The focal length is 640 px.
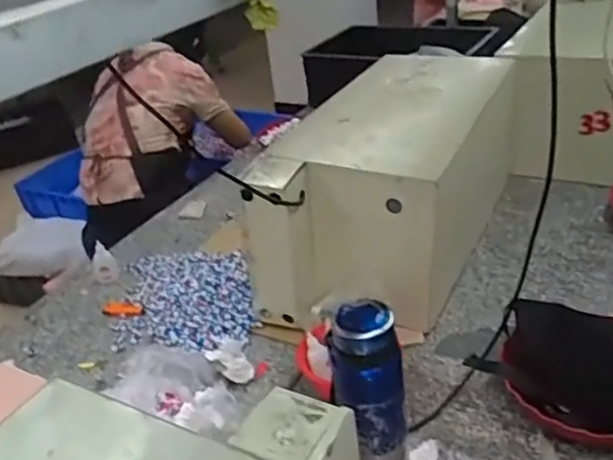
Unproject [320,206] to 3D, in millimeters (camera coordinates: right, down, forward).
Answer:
(22, -36, 1016)

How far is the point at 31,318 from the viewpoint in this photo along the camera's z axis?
4.173ft

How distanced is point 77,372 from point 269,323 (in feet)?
1.11

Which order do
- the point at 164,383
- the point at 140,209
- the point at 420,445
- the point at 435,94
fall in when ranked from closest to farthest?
the point at 420,445
the point at 164,383
the point at 435,94
the point at 140,209

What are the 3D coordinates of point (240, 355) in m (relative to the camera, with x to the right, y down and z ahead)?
(-0.108, 0.205, 1.048)

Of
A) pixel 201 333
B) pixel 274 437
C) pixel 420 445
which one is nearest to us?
pixel 274 437

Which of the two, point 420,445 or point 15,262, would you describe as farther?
point 15,262

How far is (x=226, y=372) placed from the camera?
1013 millimetres

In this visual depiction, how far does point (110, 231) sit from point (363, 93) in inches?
36.07

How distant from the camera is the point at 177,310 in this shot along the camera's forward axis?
1150 millimetres

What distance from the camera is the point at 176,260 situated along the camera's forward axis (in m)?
1.32

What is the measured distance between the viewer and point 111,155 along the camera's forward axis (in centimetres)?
178.0

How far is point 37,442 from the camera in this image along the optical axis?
22.69 inches

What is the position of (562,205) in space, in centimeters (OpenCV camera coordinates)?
(53.7, -5.2, 134.8)

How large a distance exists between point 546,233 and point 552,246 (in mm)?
34

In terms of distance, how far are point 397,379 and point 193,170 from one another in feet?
4.21

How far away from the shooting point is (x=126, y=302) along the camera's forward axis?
1243 millimetres

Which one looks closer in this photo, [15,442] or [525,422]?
[15,442]

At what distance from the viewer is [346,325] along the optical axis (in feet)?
2.29

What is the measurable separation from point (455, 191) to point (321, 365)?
32.8 centimetres

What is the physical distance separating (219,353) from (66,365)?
11.87 inches

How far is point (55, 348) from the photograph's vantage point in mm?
1172

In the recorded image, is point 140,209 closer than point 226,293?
No
